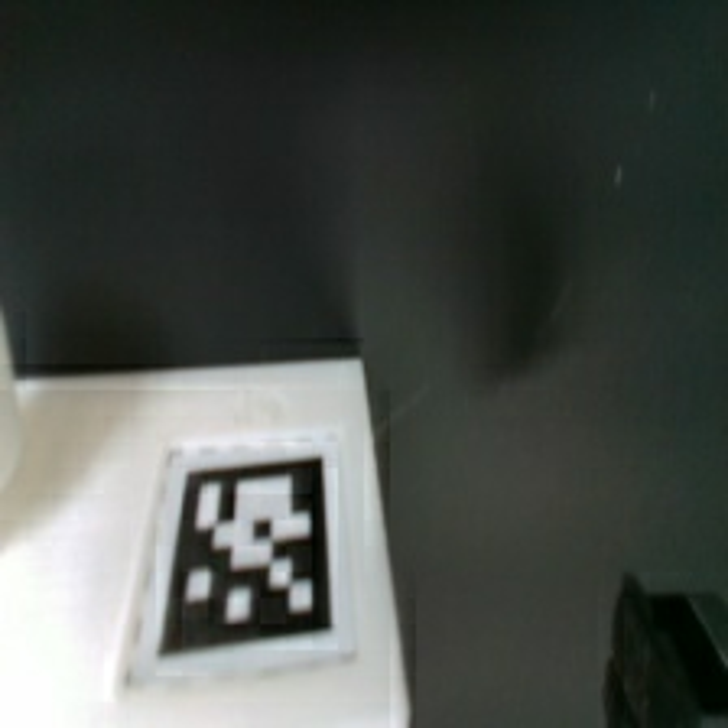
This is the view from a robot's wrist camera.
the surface at [593, 664] distance to camera = 0.12 m
the surface at [388, 368] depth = 0.09 m
the surface at [599, 557] vs the surface at [294, 154] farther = the surface at [599, 557]
the surface at [362, 108] or the surface at [658, 554] farther away = the surface at [658, 554]
the surface at [411, 586] to the surface at [593, 664] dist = 0.05 m
